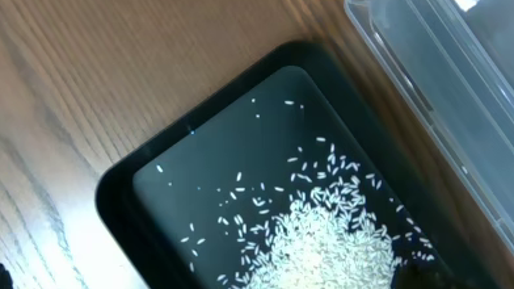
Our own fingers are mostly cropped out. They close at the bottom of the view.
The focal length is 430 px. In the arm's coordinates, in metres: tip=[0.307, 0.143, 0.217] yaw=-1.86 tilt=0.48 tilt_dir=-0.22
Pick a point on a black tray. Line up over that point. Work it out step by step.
Black tray: at (163, 191)
Where the gripper would land: (208, 186)
Offset right in the image ≈ -0.034 m
Offset up in the image ≈ -0.004 m
Image right, in the arm's axes = (cos(yaw), sin(yaw)) = (cos(-1.86), sin(-1.86)) = (-0.285, -0.958)
Image up, in the arm's axes = (-sin(yaw), cos(yaw)) = (0.958, -0.285)
Move = offset right · image right + offset up · image up = -0.034 · (-0.285, -0.958) + (-0.004) · (0.958, -0.285) = (0.006, 0.034) m
New position = tip + move = (0.307, 0.143) + (0.006, 0.034) = (0.313, 0.177) m
Distance to move = √(0.006² + 0.034²) = 0.035 m
Lined up to begin with (within 0.02 m)? 0.035 ≥ 0.02, so no
